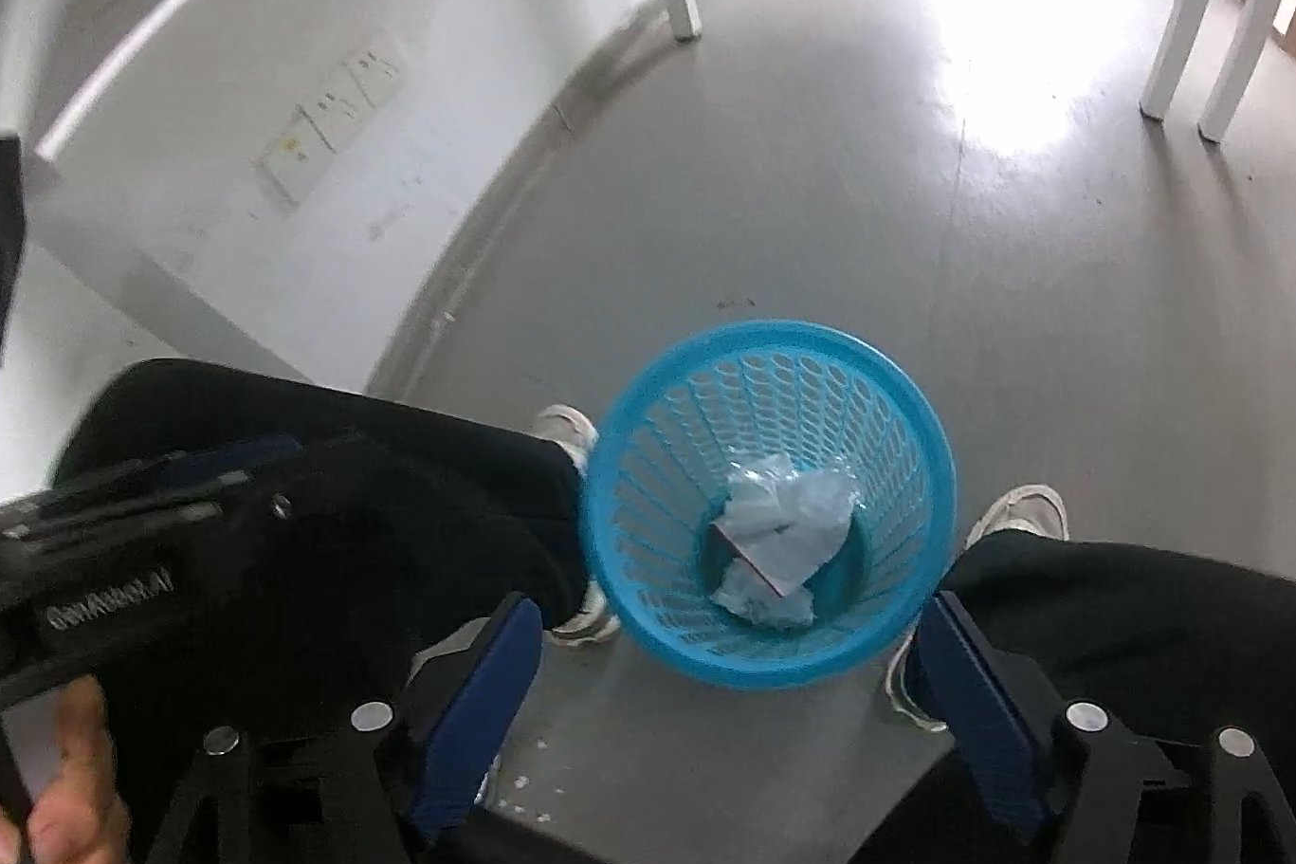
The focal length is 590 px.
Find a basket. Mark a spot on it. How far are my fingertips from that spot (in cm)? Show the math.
Where the fingertips would meet: pixel (734, 616), depth: about 12.9 cm
Basket: pixel (736, 394), depth: about 51.4 cm
Ahead = object depth - fingertip depth = 51.4 - 12.9 = 38.5 cm
Right of the fingertips: about 0.5 cm
Down from the fingertips: about -9.0 cm
Straight-line distance = sqrt(ahead^2 + right^2 + down^2) = sqrt(38.5^2 + 0.5^2 + (-9.0)^2) = 39.5 cm
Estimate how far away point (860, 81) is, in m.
0.916
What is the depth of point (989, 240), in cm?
74.3
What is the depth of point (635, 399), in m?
0.450
